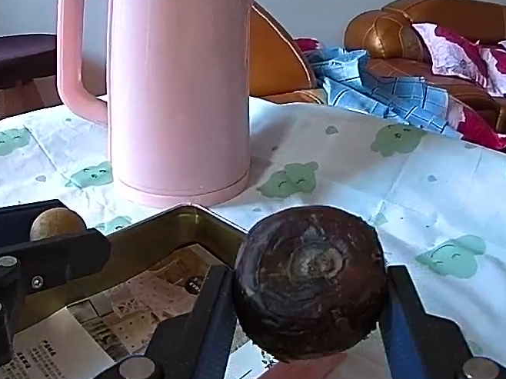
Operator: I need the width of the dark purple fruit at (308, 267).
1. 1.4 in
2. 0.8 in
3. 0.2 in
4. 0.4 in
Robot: 1
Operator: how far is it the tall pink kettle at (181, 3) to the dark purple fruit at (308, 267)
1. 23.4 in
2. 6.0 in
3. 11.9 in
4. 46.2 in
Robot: 3
